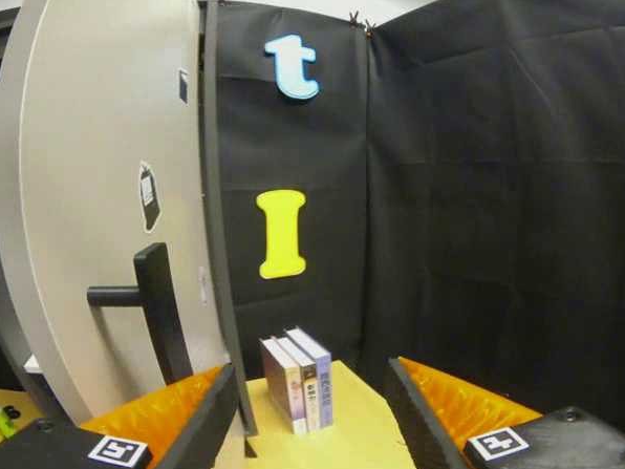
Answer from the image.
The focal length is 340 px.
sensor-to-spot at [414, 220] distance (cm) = 119.4
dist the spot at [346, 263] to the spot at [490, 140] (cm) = 78.3
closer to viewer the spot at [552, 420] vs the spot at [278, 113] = spot at [552, 420]
